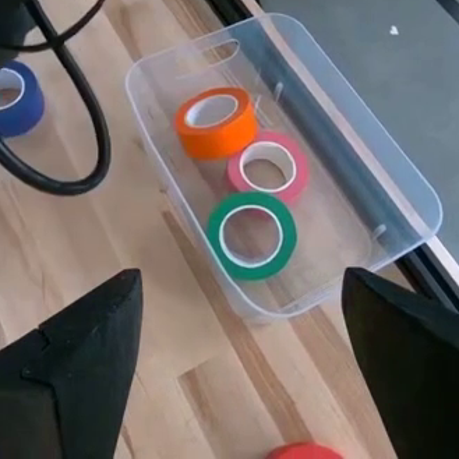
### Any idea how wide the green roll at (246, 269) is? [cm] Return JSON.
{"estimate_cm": 5.7}

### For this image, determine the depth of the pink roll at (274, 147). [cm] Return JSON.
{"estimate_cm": 34.7}

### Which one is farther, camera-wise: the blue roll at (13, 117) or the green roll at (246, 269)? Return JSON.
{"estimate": "blue roll"}

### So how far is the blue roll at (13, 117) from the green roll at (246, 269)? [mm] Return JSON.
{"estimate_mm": 218}

